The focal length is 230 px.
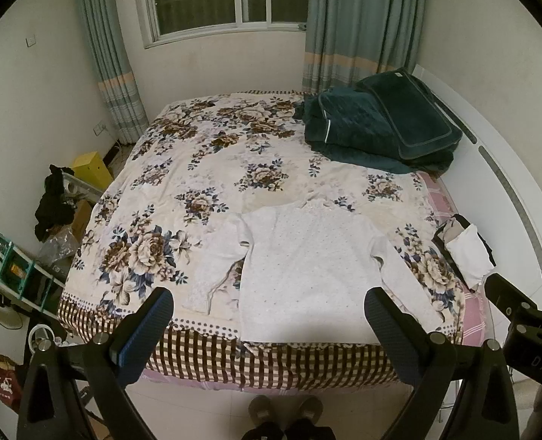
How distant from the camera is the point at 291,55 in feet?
4.480

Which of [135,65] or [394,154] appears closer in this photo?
[394,154]

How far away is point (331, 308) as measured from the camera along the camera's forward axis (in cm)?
66.6

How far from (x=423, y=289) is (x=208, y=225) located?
829 millimetres

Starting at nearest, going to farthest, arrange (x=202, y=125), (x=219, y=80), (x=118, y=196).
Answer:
(x=118, y=196)
(x=202, y=125)
(x=219, y=80)

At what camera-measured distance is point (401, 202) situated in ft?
3.036

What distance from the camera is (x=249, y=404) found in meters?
0.891

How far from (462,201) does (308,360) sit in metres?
0.958

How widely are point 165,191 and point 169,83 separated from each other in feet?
3.999

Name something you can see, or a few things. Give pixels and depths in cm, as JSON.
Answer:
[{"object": "floral bedspread", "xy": [197, 175], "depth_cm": 100.1}, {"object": "yellow box", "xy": [92, 168], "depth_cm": 132.4}, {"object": "folded dark green blanket", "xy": [379, 130], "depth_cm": 95.5}]

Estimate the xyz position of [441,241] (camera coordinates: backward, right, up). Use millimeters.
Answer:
(-771, 702, -89)

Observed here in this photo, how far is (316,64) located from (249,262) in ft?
4.545

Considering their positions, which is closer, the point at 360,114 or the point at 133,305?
the point at 133,305

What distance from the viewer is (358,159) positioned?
1.028m

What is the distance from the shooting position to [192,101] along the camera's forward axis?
1.428m

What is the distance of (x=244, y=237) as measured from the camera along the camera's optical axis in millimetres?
817

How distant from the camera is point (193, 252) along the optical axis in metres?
0.775

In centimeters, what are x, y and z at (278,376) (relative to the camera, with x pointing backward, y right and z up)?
(-54.4, 2.1, -43.7)
